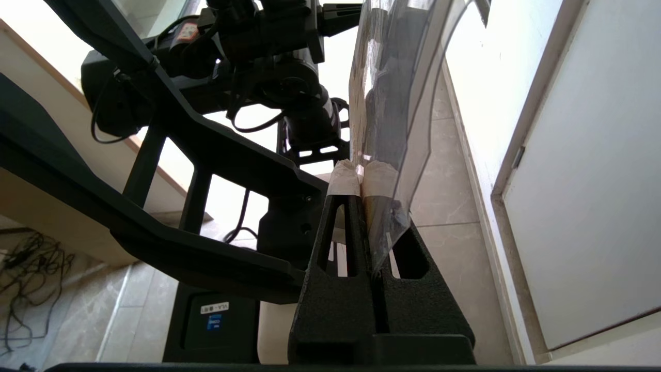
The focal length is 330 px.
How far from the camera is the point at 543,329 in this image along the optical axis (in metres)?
0.973

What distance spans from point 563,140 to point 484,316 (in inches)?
28.97

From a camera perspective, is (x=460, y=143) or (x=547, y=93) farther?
(x=460, y=143)

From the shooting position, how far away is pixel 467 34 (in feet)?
4.631

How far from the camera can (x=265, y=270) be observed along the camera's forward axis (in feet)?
0.613

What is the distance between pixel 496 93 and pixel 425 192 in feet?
1.843

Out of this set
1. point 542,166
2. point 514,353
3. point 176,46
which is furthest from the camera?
point 514,353

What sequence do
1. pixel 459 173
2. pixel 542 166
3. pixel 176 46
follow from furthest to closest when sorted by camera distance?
pixel 459 173, pixel 542 166, pixel 176 46

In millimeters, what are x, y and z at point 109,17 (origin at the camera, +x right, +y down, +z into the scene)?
(-94, -70, 139)

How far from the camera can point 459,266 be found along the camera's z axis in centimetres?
133.0

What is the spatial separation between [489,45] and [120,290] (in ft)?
6.247

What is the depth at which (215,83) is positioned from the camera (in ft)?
1.516

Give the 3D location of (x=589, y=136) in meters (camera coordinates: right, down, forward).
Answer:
(0.491, -0.098, 0.650)

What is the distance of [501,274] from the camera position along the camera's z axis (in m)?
1.208

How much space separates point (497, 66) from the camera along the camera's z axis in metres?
1.057

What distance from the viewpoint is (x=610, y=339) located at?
653 millimetres

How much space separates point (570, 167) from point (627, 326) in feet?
1.047

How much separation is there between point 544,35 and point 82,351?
6.729ft

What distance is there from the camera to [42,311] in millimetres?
1673

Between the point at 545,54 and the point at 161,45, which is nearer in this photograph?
the point at 161,45

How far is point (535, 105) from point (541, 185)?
0.211 m

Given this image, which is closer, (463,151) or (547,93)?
(547,93)

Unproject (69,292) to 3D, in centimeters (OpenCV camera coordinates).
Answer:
(-135.2, 53.8, 170.2)
